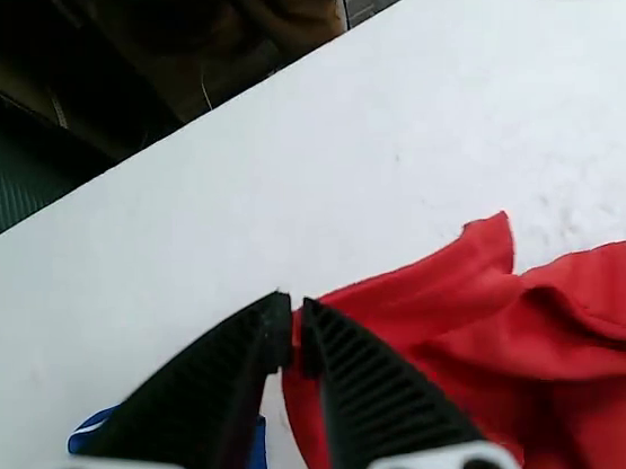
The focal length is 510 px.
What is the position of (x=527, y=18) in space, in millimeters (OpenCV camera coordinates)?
(187, -189, 446)

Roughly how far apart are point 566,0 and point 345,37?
196 millimetres

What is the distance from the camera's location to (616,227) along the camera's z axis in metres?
0.354

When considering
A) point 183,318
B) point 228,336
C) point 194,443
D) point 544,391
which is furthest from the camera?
point 183,318

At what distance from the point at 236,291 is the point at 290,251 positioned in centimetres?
5.4

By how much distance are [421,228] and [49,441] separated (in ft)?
1.106

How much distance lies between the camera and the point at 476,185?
1.296 ft

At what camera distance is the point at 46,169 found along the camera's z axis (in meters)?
1.288

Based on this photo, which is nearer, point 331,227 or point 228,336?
point 228,336

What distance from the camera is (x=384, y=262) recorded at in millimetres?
390

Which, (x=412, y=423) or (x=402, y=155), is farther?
(x=402, y=155)

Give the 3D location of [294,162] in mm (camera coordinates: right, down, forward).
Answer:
(-16, -63, 449)

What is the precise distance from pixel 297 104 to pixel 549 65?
0.218 metres

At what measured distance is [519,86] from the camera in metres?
0.422

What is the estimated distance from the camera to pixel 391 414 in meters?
0.093

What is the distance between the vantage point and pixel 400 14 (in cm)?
48.8

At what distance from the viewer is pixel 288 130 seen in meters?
0.466
